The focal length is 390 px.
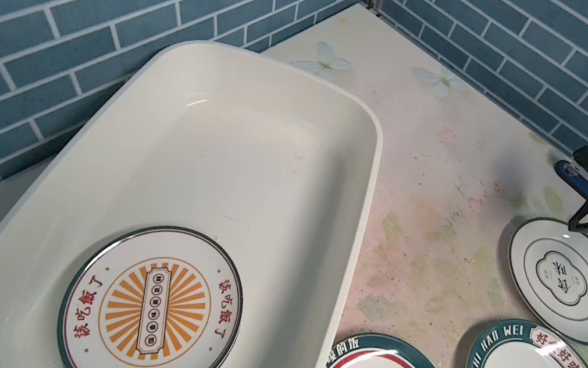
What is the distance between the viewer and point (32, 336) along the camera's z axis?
0.417m

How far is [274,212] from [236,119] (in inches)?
6.13

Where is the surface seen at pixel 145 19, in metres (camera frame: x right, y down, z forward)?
(-0.190, -0.200, 0.537)

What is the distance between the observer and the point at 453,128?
67.5 cm

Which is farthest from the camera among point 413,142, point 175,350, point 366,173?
point 413,142

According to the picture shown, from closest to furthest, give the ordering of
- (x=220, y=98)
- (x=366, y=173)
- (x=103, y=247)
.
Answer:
(x=103, y=247) < (x=366, y=173) < (x=220, y=98)

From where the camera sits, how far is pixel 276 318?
459 mm

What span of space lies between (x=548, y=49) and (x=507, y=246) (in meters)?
0.374

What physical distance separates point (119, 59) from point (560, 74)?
73.9cm

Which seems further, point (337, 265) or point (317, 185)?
point (317, 185)

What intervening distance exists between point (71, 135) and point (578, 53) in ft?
2.699

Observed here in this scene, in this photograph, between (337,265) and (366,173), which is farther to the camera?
(366,173)

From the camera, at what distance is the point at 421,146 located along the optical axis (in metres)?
0.640

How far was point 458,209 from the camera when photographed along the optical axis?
58.0 cm

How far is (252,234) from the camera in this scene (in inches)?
20.08

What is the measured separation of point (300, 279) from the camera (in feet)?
1.595

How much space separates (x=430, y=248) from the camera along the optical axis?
537 mm

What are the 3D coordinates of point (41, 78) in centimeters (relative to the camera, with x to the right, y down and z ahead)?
(-29.1, -11.5, 49.2)

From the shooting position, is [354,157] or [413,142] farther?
[413,142]

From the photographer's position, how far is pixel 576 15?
624mm

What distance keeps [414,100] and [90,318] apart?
0.578 meters

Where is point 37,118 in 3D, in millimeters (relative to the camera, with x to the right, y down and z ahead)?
(-313, -76, 521)

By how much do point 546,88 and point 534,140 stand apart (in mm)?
108
